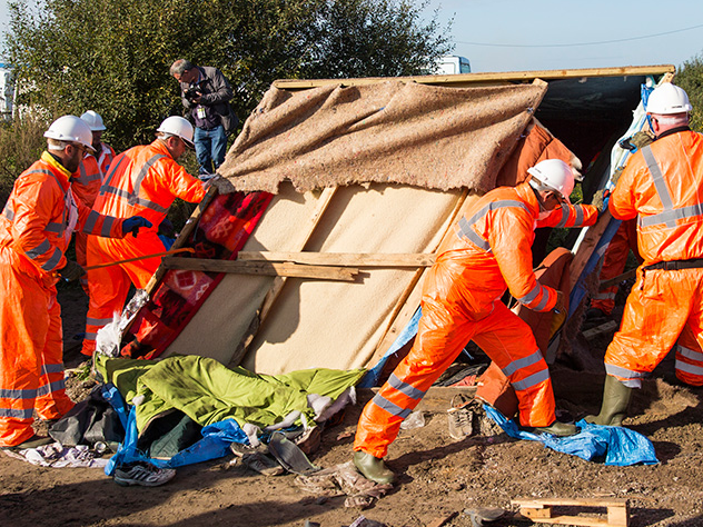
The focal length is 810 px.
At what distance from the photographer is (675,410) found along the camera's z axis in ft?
18.0

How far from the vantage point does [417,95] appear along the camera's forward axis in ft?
19.6

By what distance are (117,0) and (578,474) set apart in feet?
32.3

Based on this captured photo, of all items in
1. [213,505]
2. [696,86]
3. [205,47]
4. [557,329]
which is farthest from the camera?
[696,86]

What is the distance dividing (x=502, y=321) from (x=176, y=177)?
2.98 metres

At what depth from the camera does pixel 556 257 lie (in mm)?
5540

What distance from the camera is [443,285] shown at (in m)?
4.71

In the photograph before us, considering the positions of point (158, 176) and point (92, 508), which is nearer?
point (92, 508)

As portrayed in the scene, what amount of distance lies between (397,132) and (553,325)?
180 cm

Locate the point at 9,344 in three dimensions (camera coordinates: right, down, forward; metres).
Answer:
(-2.27, 0.53, 5.57)

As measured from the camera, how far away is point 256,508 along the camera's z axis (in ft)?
15.0

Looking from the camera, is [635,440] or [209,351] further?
[209,351]

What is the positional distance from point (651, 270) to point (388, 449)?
6.45ft

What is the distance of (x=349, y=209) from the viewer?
20.2 ft

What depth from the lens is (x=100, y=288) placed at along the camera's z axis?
6.97 meters

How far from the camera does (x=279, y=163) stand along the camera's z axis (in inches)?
248

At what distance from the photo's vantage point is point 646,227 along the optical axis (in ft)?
15.7

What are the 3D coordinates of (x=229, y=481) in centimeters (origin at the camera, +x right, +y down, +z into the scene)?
(-72, 130, 499)

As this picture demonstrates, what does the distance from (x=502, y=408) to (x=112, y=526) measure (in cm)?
247

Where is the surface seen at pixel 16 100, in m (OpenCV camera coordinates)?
(-5.66, -2.77, 13.89)

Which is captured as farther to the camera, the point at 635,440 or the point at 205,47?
the point at 205,47

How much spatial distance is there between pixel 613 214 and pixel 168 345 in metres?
3.50

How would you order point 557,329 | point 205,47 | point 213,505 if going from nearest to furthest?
point 213,505, point 557,329, point 205,47
